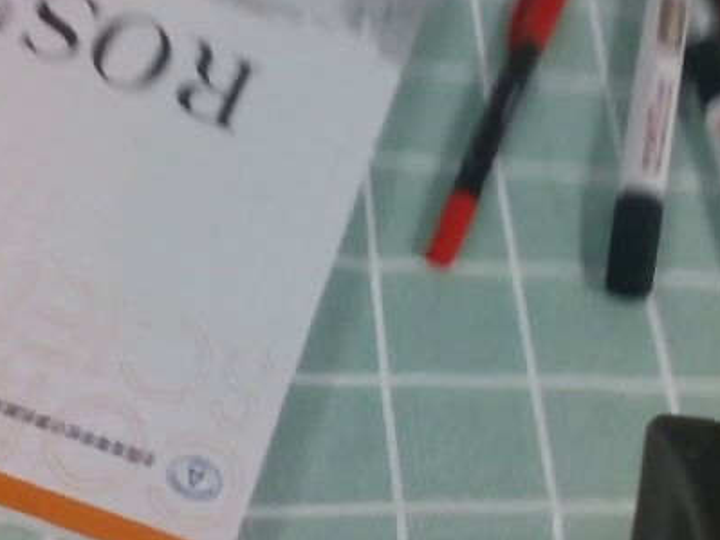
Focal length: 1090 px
Question: In three-dimensional space, how far apart are pixel (65, 147) and pixel (8, 253)? Report lengths in centimetres. Just the number.
Answer: 3.8

Question: In three-dimensional space, how far apart are pixel (663, 188) and pixel (361, 29)? Report lengths in centimetres. Just the number.
Answer: 11.4

Question: In three-dimensional space, how far apart are pixel (690, 311) and pixel (20, 60)? Report lengths in centimetres. Just the number.
Answer: 22.9

Question: depth from camera for pixel (65, 147)
Report lengths in centimetres. Just the number.
Answer: 31.5

Question: What's the depth to pixel (8, 253)? Report lengths in centimetres. Just the number.
Answer: 29.6

